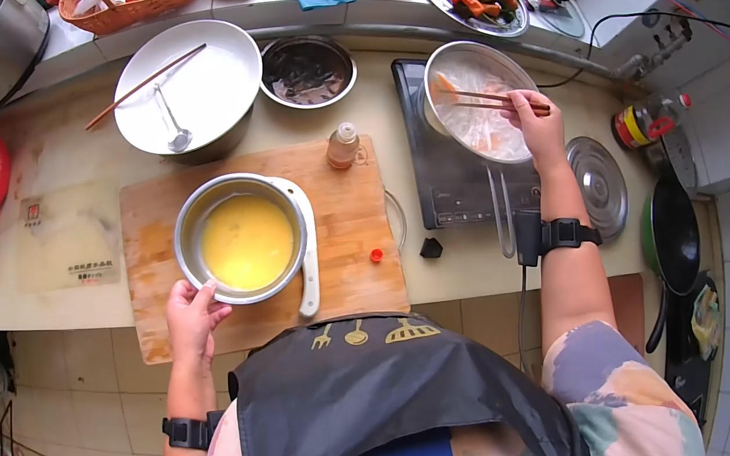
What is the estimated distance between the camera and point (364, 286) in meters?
0.604

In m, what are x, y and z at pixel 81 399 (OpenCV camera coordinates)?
(-1.250, 0.733, 1.071)

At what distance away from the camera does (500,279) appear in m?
0.673

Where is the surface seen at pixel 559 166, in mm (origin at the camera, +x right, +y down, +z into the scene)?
(257, -86, 417)

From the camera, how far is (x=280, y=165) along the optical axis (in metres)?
0.621

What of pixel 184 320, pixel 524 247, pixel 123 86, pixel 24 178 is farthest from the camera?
pixel 24 178

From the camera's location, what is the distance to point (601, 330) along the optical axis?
0.947 ft

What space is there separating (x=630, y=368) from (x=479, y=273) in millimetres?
453

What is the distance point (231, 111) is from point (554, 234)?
475mm

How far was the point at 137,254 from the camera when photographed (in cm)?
54.7

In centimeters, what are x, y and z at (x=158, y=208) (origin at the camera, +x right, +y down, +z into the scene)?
(-37.2, -4.4, 57.1)

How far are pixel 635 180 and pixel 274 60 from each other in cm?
102.4

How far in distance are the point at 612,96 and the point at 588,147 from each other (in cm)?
38.6

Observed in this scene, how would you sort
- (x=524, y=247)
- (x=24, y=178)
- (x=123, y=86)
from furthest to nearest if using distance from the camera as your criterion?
(x=24, y=178)
(x=123, y=86)
(x=524, y=247)

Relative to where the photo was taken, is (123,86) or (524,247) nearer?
(524,247)

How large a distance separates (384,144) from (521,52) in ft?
1.322

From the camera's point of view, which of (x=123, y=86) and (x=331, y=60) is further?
(x=331, y=60)

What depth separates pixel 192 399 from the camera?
34.5 centimetres

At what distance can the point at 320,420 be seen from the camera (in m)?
0.202

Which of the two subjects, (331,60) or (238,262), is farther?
(331,60)

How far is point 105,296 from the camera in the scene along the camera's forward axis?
1.741 feet

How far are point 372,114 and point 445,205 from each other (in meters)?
0.229

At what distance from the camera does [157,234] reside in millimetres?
562
